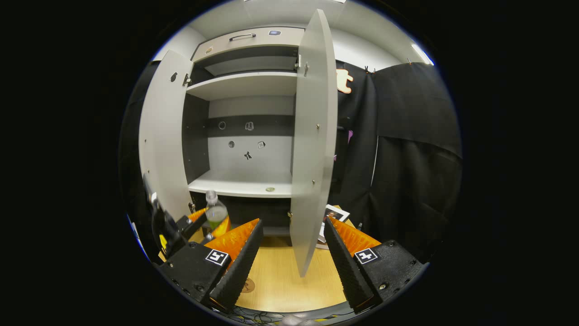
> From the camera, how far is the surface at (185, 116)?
14.4 inches.
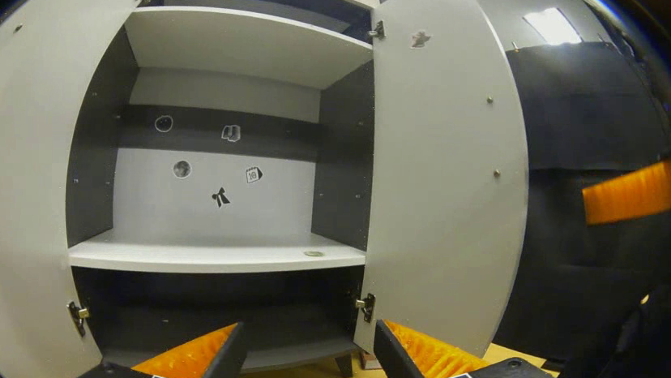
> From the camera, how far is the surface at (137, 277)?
17.7 inches.
